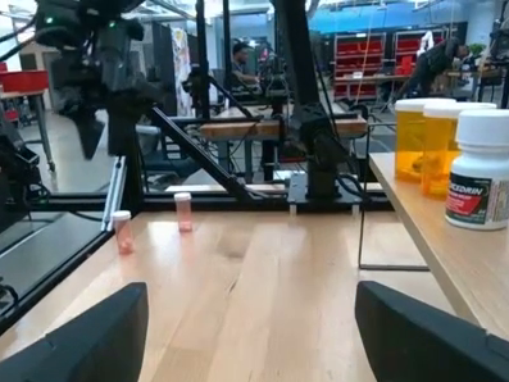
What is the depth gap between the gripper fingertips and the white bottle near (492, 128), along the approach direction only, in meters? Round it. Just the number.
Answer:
0.14
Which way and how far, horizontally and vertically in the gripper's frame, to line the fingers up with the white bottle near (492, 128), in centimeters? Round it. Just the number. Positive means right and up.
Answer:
14, 3
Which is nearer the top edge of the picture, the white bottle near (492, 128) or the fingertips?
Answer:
the white bottle near (492, 128)
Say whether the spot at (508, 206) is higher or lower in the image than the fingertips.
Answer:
higher
